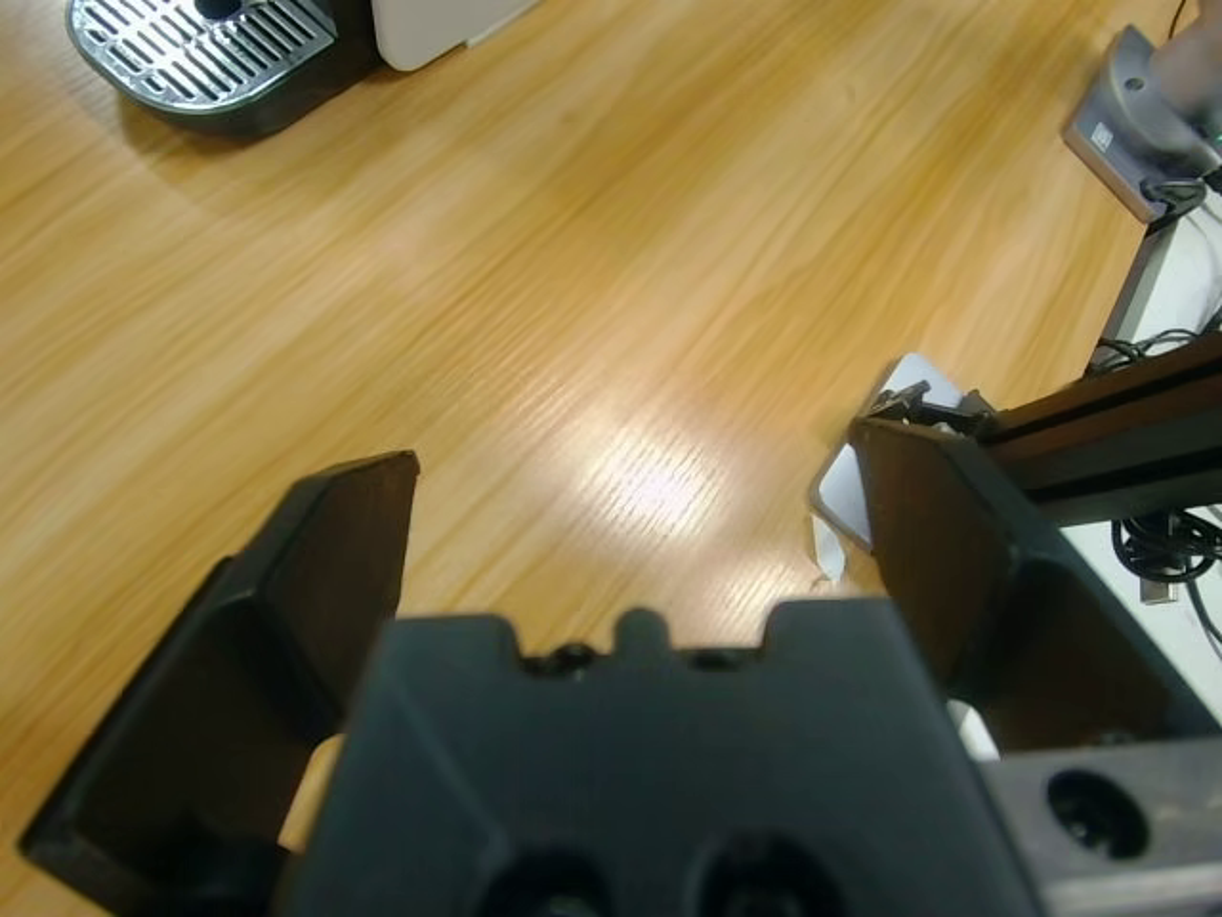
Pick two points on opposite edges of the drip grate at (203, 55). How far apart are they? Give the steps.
True size ≈ 8.3 cm
Endpoints: (84, 55), (314, 55)
Apparent size = 314 − 84 = 230 px
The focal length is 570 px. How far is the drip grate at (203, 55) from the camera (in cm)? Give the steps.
Depth = focal length × true size / apparent size = 570 × 8.3 / 230 = 20.6 cm
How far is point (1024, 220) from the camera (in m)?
0.37
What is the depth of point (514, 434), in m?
0.24
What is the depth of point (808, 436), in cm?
28.7
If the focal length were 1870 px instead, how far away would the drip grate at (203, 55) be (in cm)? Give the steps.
Depth = focal length × true size / apparent size = 1870 × 8.3 / 230 = 67.5 cm
